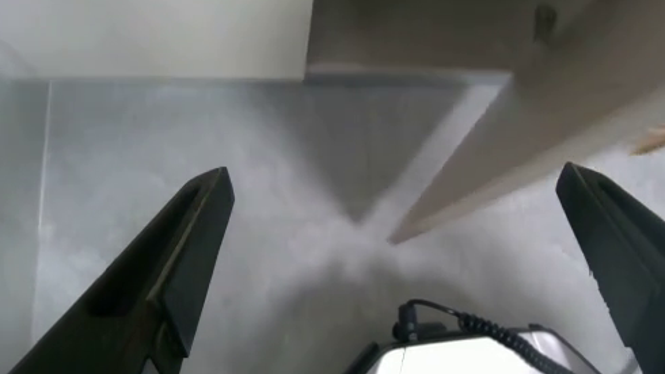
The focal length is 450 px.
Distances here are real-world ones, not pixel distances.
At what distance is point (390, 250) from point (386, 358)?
0.300 m

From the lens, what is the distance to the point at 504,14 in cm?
78.0

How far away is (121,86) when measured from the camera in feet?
2.598

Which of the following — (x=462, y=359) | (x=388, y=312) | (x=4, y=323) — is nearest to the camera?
(x=462, y=359)

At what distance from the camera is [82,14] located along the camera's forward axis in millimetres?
533

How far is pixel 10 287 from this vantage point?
647mm

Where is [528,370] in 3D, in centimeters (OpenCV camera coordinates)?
(24.3, 22.8, 52.6)

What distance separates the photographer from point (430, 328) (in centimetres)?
54.7

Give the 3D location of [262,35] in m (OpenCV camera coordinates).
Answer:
(-0.093, -0.202, 0.608)

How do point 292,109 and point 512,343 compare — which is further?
point 292,109

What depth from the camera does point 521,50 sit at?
738mm

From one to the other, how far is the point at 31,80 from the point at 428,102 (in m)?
0.667

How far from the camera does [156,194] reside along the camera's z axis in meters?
0.761

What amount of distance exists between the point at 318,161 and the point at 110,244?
36.6 centimetres

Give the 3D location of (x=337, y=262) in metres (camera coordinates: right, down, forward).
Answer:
(0.009, 0.132, 0.777)

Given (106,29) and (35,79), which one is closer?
(106,29)

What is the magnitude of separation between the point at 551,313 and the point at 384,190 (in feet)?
1.295

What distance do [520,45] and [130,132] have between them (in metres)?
0.678

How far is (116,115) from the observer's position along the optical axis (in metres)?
0.778

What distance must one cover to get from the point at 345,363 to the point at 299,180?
1.067ft

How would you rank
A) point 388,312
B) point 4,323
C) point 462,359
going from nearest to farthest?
1. point 462,359
2. point 4,323
3. point 388,312

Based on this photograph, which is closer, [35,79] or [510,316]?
[35,79]

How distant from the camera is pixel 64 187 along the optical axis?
0.739 meters
